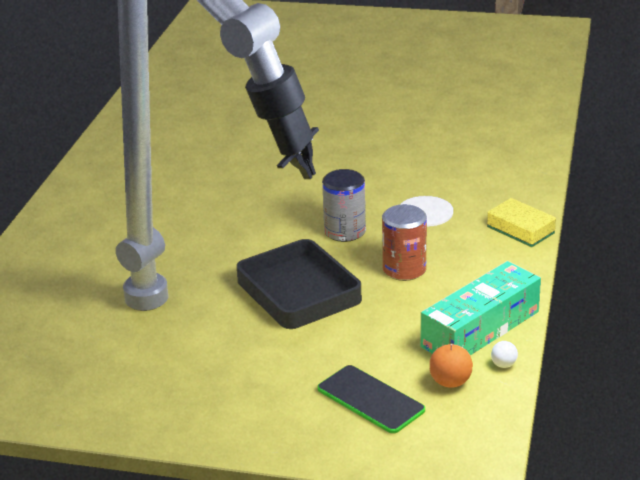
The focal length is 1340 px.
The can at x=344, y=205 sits 2.31 m from the camera.
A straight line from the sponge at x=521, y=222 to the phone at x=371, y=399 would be 0.52 m long.
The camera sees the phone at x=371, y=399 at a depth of 1.97 m.
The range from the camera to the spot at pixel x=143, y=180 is 2.08 m.
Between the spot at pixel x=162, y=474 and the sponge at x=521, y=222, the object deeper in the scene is the sponge at x=521, y=222.
